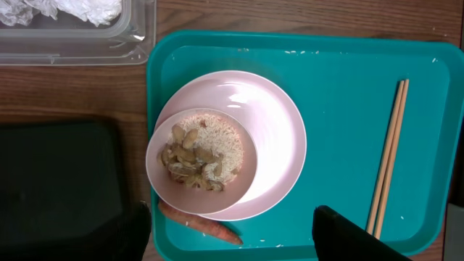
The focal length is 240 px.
Input: how far is the hand from the carrot at (x=206, y=225) at the finger tips
A) 38.7 centimeters
B) 22.2 centimeters
Output: B)
